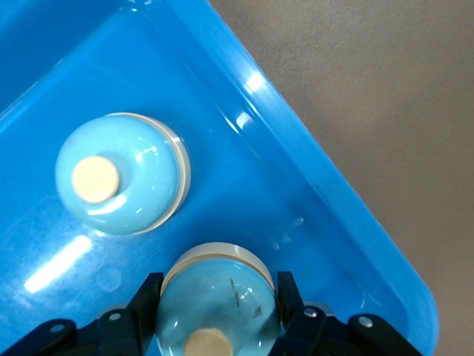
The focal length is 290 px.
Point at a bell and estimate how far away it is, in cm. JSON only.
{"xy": [218, 297], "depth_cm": 11.9}
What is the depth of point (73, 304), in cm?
17.0
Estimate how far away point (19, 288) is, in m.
0.168
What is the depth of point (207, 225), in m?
0.163
